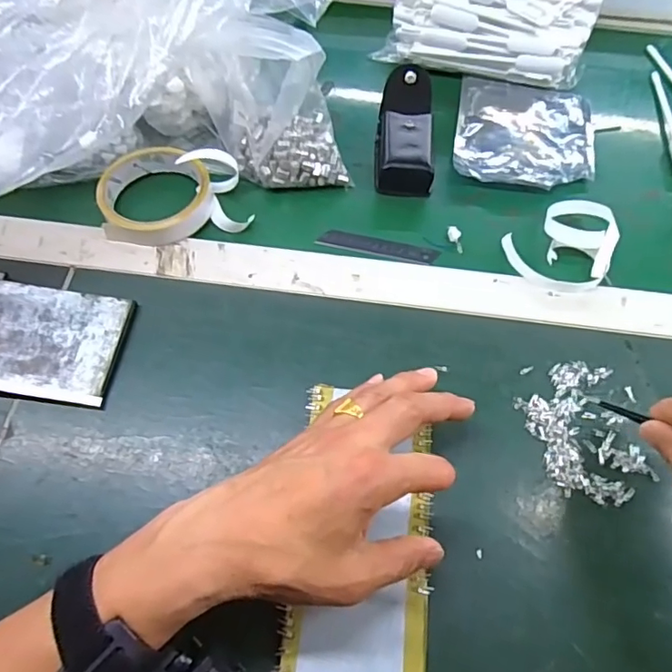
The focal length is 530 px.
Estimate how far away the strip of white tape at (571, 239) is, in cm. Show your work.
Edge pixels: (501, 242), (618, 242)
True size ≈ 9.6 cm
Size in the image = 618 - 501 = 117 px
Distance = focal length × true size / size in the image = 530 × 9.6 / 117 = 43.5 cm
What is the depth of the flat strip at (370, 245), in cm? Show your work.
Edge pixels: (321, 235), (436, 259)
True size ≈ 10.0 cm
Size in the image = √((436 - 321)² + (259 - 235)²) = 117 px
Distance = focal length × true size / size in the image = 530 × 10.0 / 117 = 45.3 cm
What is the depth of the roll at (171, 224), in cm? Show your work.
Edge pixels: (95, 195), (213, 195)
True size ≈ 9.9 cm
Size in the image = 213 - 95 = 118 px
Distance = focal length × true size / size in the image = 530 × 9.9 / 118 = 44.5 cm
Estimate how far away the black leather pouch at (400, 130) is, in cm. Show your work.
Edge pixels: (404, 64), (404, 196)
True size ≈ 12.1 cm
Size in the image = 196 - 64 = 132 px
Distance = focal length × true size / size in the image = 530 × 12.1 / 132 = 48.6 cm
